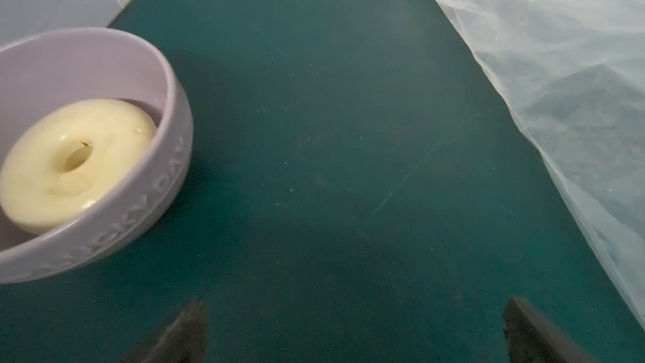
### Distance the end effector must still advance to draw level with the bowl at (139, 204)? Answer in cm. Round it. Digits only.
4

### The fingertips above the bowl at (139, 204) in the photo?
no

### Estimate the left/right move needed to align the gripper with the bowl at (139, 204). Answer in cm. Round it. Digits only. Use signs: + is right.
-9

